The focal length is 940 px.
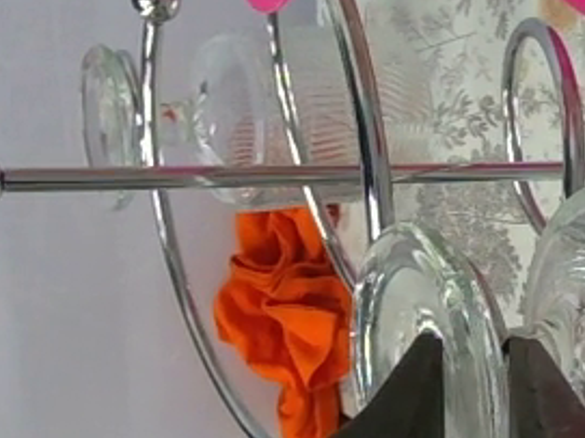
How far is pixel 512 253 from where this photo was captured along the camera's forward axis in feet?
1.881

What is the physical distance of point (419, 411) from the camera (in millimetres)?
105

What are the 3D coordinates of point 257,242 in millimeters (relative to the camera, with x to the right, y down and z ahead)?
(-27, 22, 873)

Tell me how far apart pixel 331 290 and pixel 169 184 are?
0.594m

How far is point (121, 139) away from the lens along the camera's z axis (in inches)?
12.83

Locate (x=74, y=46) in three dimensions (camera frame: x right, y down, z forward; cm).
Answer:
(-17.7, -14.5, 84.0)

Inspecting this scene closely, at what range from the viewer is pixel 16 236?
842mm

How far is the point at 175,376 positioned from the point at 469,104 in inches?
16.69

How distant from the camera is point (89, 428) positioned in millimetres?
876

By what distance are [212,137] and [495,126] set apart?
11.99 inches

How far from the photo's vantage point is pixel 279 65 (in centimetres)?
31.6

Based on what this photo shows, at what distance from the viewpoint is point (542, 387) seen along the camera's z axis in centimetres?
10.9

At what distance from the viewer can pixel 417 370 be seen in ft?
0.390

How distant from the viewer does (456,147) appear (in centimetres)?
62.9

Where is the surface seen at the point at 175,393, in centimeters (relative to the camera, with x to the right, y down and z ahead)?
(-10.2, 16.2, 89.7)
